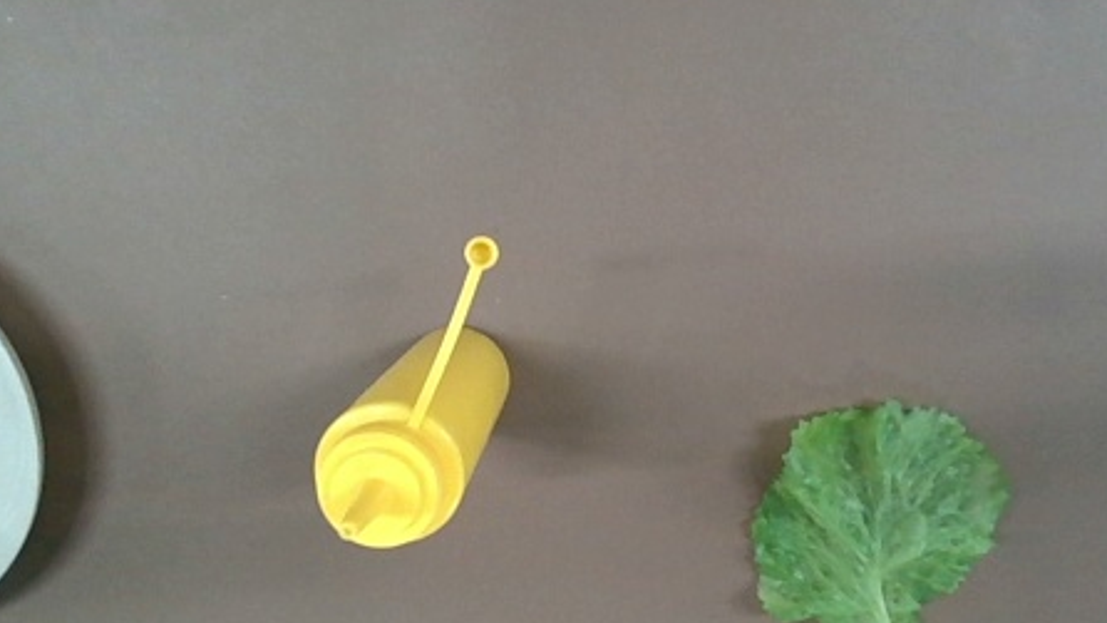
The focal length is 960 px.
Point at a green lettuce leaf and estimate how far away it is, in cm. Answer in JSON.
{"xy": [879, 512], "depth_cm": 43.8}
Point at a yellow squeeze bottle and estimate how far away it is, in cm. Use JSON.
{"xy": [393, 462], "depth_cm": 29.0}
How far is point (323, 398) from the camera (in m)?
0.44
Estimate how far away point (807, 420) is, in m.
0.45
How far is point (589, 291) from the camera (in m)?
0.43
